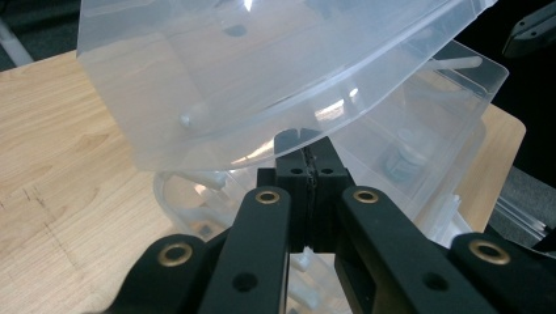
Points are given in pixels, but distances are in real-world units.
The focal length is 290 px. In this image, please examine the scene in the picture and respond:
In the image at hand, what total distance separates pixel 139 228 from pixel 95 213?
0.05 metres

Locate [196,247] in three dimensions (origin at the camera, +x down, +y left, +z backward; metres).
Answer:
(0.020, 0.018, -0.061)

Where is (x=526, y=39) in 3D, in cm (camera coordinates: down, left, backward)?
(-8.5, -18.0, -20.5)

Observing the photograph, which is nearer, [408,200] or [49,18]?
[408,200]

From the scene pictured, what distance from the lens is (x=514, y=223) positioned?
117.6 centimetres

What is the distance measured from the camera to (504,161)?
17.38 inches

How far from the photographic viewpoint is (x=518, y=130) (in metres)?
0.50

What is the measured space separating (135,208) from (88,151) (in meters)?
0.10

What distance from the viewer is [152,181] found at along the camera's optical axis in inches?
12.61

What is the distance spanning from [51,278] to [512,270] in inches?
12.88

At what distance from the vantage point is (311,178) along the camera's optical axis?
0.295 ft

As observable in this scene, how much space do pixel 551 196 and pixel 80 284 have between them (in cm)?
176.6

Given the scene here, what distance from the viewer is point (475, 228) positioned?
14.07 inches

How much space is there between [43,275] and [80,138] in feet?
0.53

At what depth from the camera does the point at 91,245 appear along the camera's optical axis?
27.2 centimetres

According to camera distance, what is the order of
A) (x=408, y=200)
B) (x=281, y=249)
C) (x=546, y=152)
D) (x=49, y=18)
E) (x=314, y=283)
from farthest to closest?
(x=49, y=18) > (x=546, y=152) > (x=408, y=200) > (x=314, y=283) > (x=281, y=249)

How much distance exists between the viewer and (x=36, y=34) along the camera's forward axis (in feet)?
4.57

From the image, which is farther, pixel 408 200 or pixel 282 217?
pixel 408 200

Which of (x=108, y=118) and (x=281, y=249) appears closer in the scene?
(x=281, y=249)

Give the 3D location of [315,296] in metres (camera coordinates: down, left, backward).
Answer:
(0.137, -0.037, -0.278)

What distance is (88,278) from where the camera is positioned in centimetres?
25.6

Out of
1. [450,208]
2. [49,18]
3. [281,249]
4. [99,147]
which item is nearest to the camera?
[281,249]

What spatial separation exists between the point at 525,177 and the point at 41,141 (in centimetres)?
177.5
